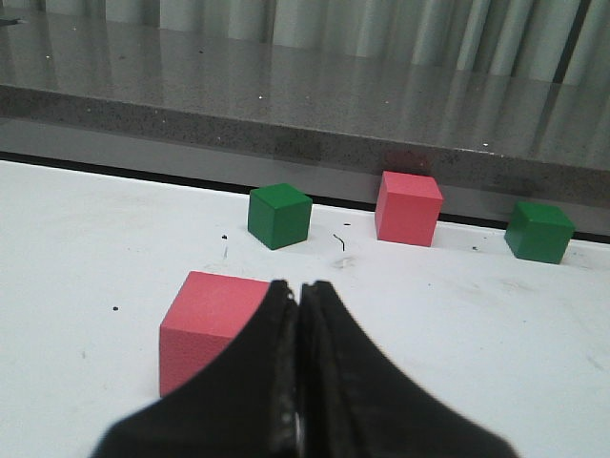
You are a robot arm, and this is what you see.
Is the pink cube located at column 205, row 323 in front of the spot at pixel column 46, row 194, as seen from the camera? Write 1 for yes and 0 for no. 1
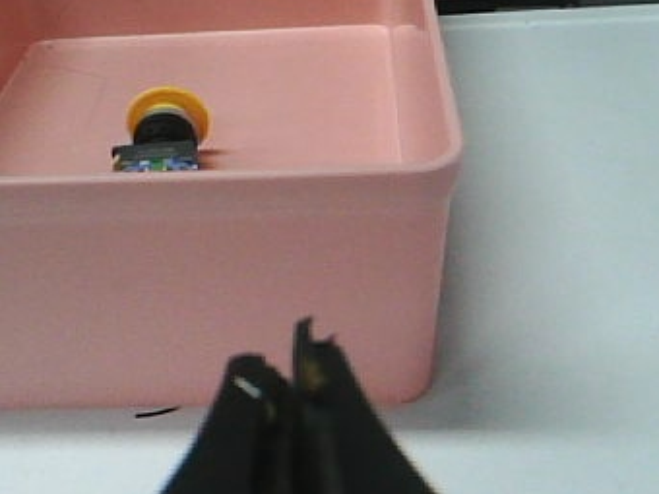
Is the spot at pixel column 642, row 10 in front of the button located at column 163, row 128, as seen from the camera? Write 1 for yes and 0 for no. 0
